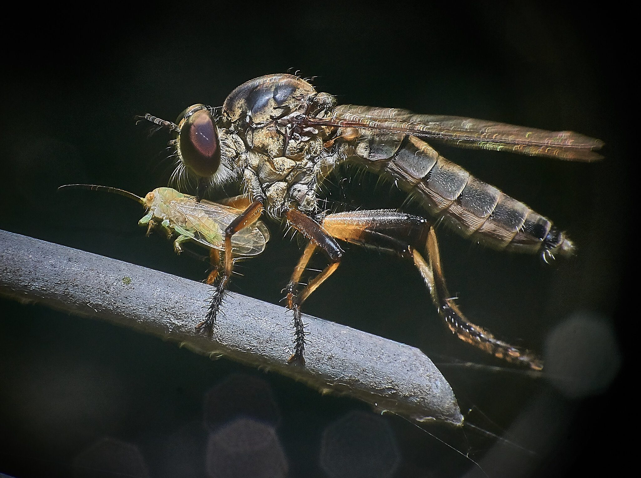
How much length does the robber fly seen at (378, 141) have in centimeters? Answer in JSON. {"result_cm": 1.4}
